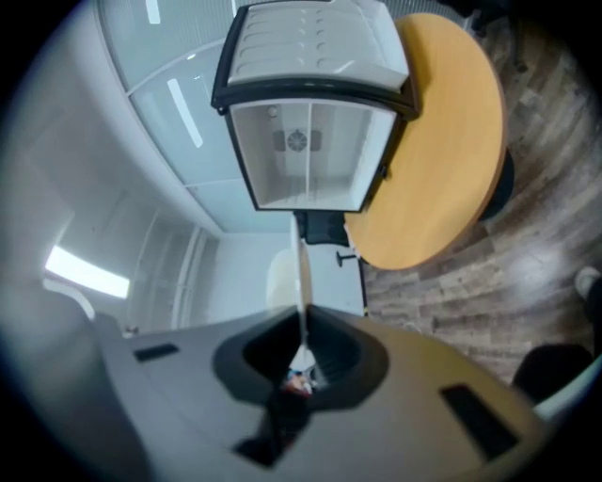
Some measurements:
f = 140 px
What is the distance between the camera and the point at (406, 290)? Roughly is fine. Write numbers in words.

Forty-four inches.

Along the viewing direction, how far away is the point at (385, 224)? Roughly is fine. Write numbers in words.

Seventeen inches.

Distance, the point at (385, 224) to the point at (197, 169)? Roughly is fine. Write numbers in words.

Sixty-two inches.

